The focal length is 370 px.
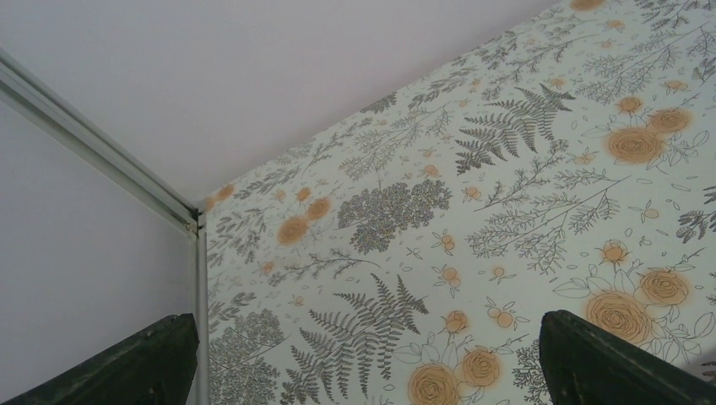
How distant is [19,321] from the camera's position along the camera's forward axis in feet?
0.944

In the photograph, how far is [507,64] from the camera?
475mm

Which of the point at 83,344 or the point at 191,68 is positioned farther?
the point at 191,68

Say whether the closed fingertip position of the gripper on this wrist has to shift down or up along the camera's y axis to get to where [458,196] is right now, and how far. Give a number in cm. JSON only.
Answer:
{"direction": "up", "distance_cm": 4.0}

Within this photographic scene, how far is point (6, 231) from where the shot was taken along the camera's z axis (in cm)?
31.3

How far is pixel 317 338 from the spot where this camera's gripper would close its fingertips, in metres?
0.271

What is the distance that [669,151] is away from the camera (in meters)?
0.325

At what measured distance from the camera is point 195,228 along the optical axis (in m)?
0.556

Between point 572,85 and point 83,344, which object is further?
point 572,85

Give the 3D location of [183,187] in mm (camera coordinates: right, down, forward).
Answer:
(-265, -21, 549)

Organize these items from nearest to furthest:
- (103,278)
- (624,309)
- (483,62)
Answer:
(624,309), (103,278), (483,62)

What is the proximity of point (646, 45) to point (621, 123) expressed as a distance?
0.414 feet

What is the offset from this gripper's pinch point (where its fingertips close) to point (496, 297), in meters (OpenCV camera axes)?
(0.113, 0.046, 0.212)

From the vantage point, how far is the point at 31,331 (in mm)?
292

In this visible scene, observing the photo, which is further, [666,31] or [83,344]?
[666,31]

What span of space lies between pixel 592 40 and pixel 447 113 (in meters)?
0.194

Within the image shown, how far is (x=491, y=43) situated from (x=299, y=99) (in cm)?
28.2

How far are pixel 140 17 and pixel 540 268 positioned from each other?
47.5 centimetres

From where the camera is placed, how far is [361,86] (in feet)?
1.718

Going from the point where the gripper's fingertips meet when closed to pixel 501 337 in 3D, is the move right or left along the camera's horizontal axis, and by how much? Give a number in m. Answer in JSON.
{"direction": "right", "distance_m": 0.111}

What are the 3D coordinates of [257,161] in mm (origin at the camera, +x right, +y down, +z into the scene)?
(-154, -61, 556)

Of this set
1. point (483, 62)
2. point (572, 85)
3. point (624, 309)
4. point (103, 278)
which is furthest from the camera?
point (483, 62)

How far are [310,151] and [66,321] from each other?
32.9 cm

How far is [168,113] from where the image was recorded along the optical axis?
1.540 feet

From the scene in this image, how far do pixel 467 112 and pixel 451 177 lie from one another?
10.2 cm

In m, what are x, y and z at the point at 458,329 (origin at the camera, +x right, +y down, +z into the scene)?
(0.082, 0.106, 0.303)

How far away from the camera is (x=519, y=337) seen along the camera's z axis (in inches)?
11.09
